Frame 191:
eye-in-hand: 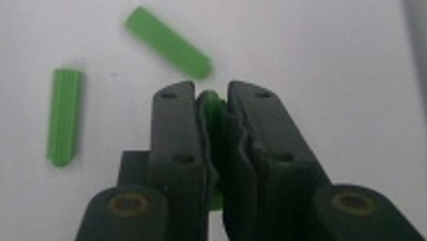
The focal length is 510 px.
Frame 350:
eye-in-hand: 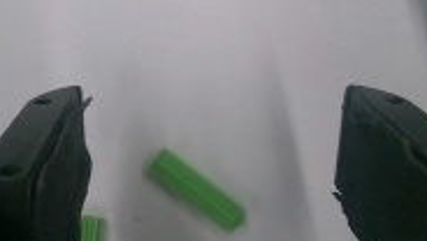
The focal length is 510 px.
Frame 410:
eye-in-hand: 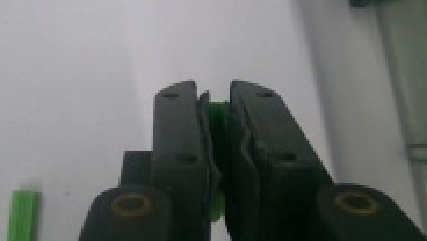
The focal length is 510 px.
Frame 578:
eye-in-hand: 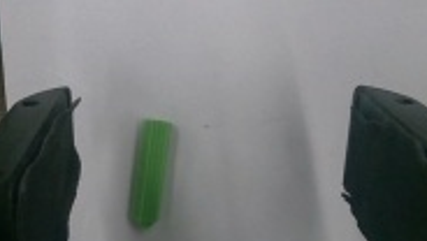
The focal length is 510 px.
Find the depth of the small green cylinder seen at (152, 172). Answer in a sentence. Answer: From the look of it, the small green cylinder seen at (152, 172) is 4.7 in from the camera.
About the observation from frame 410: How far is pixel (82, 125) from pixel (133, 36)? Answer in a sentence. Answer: A string stretched from pixel (82, 125) to pixel (133, 36) would measure 1.2 in.
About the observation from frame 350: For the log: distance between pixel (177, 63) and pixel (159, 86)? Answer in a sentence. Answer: As the crow flies, pixel (177, 63) to pixel (159, 86) is 0.3 in.
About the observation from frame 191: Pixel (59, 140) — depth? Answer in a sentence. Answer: Pixel (59, 140) is at a depth of 5.0 in.
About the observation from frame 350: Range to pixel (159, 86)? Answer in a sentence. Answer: From the look of it, pixel (159, 86) is 5.0 in from the camera.
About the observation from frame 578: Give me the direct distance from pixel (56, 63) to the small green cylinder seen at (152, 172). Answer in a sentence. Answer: The segment joining pixel (56, 63) and the small green cylinder seen at (152, 172) has a length of 1.5 in.
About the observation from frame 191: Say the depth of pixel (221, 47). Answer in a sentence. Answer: Pixel (221, 47) sits 5.3 in from the camera.
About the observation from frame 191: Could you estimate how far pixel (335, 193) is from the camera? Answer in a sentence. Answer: Along the camera's viewing axis, pixel (335, 193) is 2.8 in out.
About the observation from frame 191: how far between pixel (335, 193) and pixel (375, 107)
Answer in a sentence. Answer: The estimated distance from pixel (375, 107) to pixel (335, 193) is 2.9 in.
